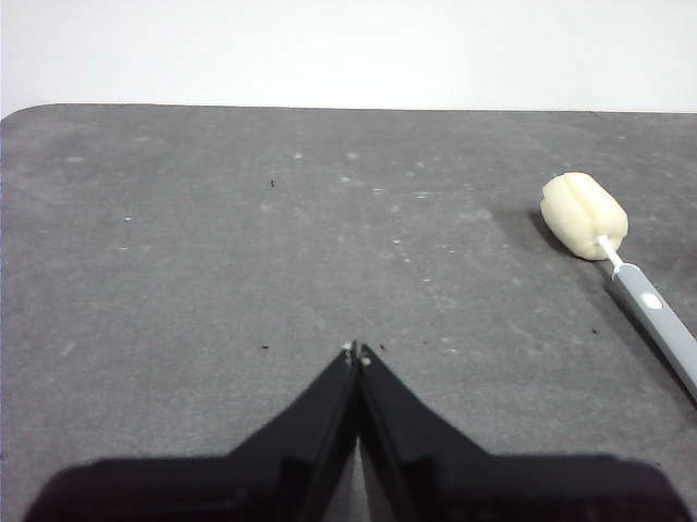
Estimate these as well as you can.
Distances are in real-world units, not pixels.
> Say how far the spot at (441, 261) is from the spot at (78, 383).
Measured point to point, the spot at (441, 261) and the spot at (78, 383) are 26.4 cm apart.
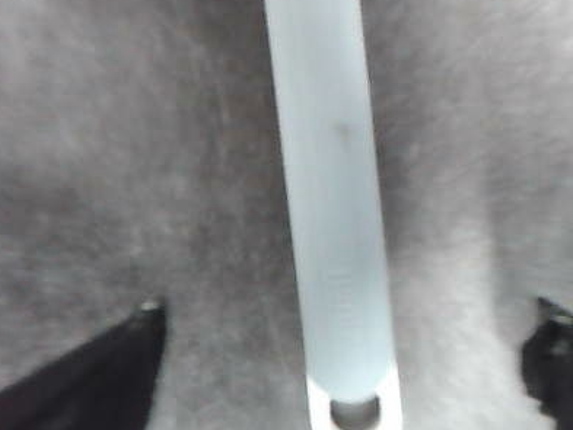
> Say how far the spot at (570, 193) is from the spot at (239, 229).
Measured point to point, the spot at (570, 193) and the spot at (239, 229) are 7.7 cm apart.
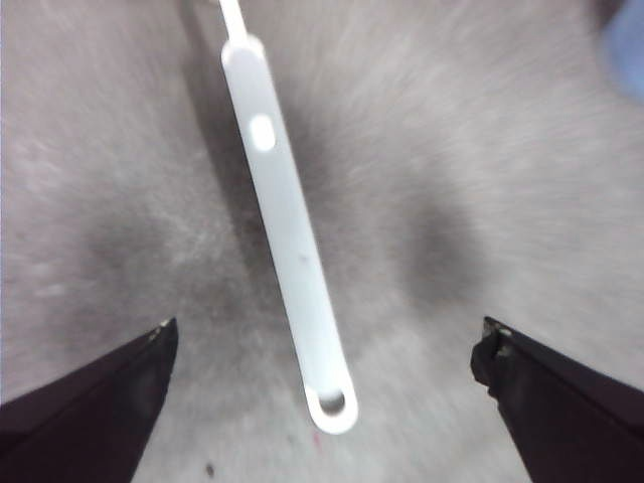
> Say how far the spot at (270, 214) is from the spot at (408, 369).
Measured point to point, the spot at (270, 214) and the spot at (408, 369) are 9.0 cm apart.
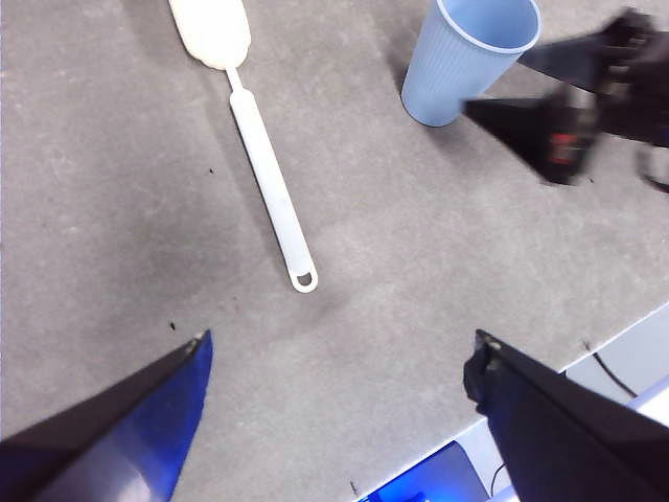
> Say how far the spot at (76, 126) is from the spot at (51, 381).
Measured point to point, the spot at (76, 126) and the spot at (51, 381) are 18.5 cm apart.
